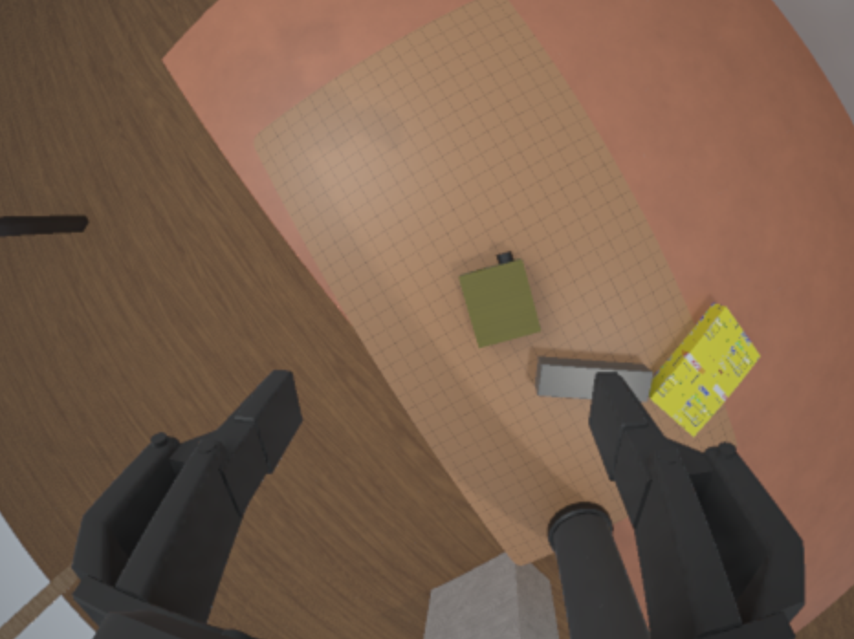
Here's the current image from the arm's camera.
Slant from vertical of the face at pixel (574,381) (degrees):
90
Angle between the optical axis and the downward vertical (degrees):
13
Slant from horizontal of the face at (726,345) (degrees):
16
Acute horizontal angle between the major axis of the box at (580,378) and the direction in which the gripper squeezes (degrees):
5
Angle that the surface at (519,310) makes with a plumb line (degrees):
90
